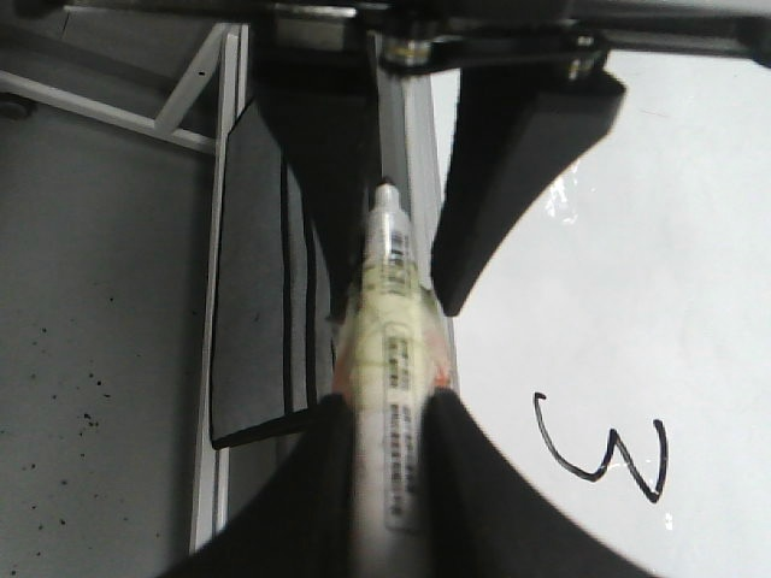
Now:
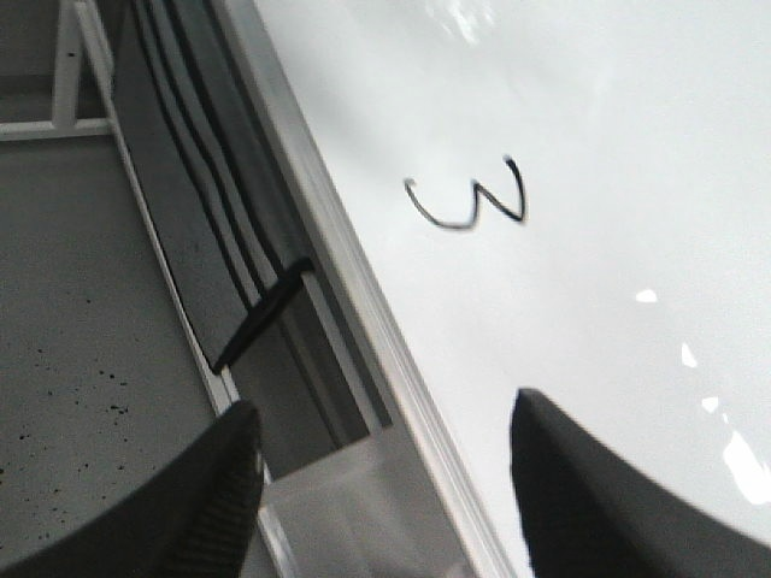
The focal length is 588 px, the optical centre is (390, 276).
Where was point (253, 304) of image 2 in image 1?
[295, 408]
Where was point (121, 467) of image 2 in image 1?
[64, 482]
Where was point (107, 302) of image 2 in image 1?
[127, 307]
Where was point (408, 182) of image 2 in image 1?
[539, 397]
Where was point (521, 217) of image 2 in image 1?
[656, 493]
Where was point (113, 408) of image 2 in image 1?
[86, 417]
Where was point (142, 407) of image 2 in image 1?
[114, 425]
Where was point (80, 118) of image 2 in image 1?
[183, 128]
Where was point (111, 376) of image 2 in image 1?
[98, 383]
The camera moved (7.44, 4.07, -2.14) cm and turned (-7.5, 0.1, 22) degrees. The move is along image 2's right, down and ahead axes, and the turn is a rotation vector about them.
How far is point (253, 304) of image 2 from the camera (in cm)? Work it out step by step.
Match in image 1: (295, 408)
Lens distortion: small
Corrected for the turn = (295, 408) rotated by (7.5, -0.1, -22) degrees = (337, 356)
Shift in x = 337 − 253 = 84 px
Pixels from centre = 337 − 390 = -53 px
Depth = (focal length × move right − pixels from centre × move ahead) / shift = (588 × 7.44 − (-53) × (-2.14)) / 84 = (4374.72 − 113.42) / 84 = 4261.3 / 84 = 50.7 cm
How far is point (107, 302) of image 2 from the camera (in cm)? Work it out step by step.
Match in image 1: (127, 307)
Lens distortion: small
Corrected for the turn = (127, 307) rotated by (7.5, -0.1, -22) degrees = (144, 328)
Shift in x = 144 − 107 = 37 px
Pixels from centre = 144 − 390 = -246 px
Depth = (focal length × move right − pixels from centre × move ahead) / shift = (588 × 7.44 − (-246) × (-2.14)) / 37 = (4374.72 − 526.44) / 37 = 3848.28 / 37 = 104.0 cm
